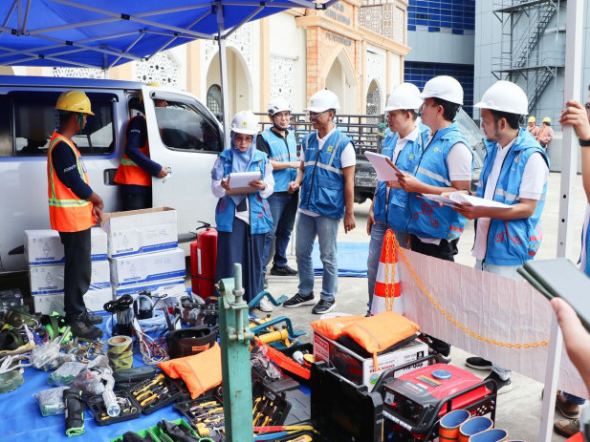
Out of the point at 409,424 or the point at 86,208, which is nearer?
the point at 409,424

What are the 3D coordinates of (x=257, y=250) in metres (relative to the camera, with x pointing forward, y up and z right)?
(5.19, -0.28, -0.35)

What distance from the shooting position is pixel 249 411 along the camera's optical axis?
1.91 metres

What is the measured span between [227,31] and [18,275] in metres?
3.79

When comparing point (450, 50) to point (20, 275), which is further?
point (450, 50)

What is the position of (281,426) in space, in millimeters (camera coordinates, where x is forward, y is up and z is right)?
(3107, -1154, -75)

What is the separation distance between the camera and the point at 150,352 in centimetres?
432

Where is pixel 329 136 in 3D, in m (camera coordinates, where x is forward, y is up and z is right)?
(5.16, 0.80, 0.32)

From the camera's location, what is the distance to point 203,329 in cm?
422

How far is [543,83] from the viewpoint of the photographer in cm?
2834

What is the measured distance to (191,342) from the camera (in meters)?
3.96

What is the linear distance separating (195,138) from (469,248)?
4.44 m

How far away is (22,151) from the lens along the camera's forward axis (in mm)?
5420

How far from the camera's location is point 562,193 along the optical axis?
243 centimetres

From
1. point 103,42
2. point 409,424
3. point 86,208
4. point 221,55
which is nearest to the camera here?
point 409,424

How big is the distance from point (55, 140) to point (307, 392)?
9.37ft

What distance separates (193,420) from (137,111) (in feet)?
12.6

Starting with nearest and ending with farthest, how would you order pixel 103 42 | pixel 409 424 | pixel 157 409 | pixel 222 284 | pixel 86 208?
pixel 222 284, pixel 409 424, pixel 157 409, pixel 86 208, pixel 103 42

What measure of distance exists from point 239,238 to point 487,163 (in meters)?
2.35

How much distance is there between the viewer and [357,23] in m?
23.0

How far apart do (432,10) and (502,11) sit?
6.74m

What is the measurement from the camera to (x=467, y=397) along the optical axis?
9.33 ft

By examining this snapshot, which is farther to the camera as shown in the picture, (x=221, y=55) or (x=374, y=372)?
(x=221, y=55)
